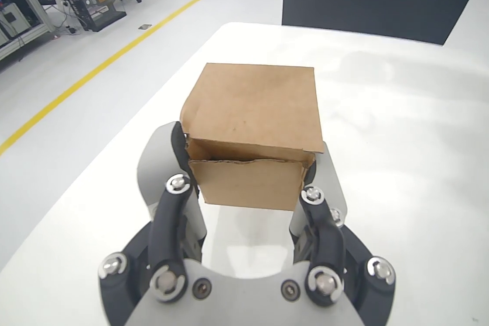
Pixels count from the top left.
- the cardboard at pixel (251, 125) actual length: 102 mm
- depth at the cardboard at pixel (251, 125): 114 mm
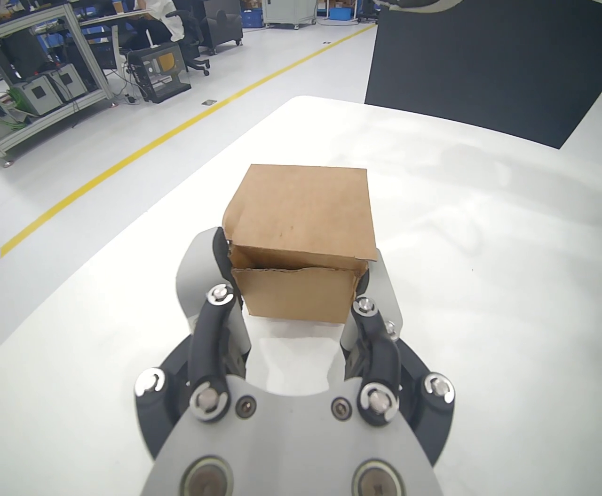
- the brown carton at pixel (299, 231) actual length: 104 mm
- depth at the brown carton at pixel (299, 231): 114 mm
